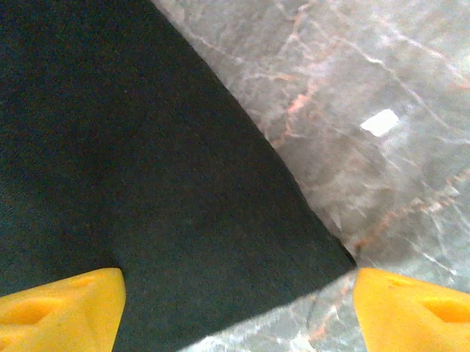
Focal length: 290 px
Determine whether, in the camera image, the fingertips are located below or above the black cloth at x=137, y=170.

below

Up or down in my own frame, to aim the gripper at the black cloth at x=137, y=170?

up

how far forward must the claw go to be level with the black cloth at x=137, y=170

0.7 cm

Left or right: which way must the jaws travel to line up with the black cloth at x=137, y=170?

left

